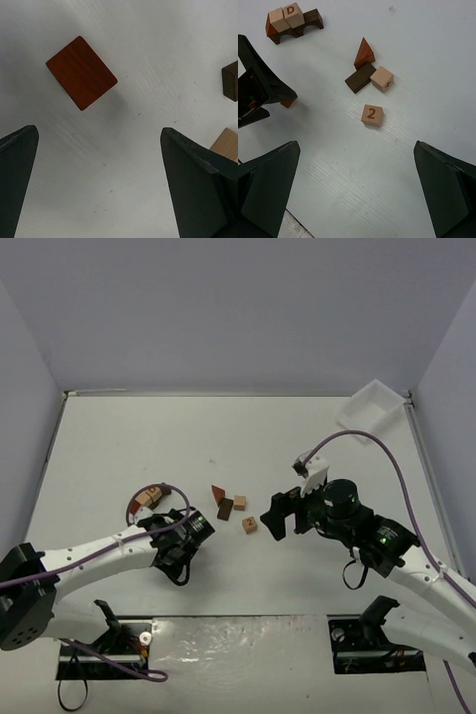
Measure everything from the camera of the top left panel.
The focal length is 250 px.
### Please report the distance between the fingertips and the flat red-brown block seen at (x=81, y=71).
The Euclidean distance from the gripper fingertips to the flat red-brown block seen at (x=81, y=71) is 0.039 m.

